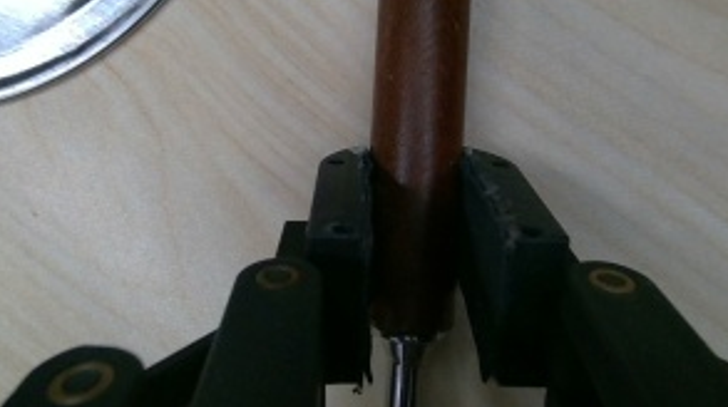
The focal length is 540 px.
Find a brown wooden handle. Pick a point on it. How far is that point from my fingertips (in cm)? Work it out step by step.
Where the fingertips would meet: at (401, 192), depth ≈ 11.2 cm
Brown wooden handle: at (431, 194), depth ≈ 8.9 cm
Ahead = object depth - fingertip depth = 8.9 - 11.2 = -2.3 cm
Right of the fingertips ≈ 0.3 cm
Down from the fingertips ≈ -0.1 cm
Distance = sqrt(ahead^2 + right^2 + down^2) = sqrt((-2.3)^2 + 0.3^2 + (-0.1)^2) = 2.3 cm
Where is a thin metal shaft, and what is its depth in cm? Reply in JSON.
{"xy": [406, 343], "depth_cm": 8.8}
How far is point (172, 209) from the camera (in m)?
0.118
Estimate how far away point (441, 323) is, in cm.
8.9
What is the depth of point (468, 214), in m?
0.087
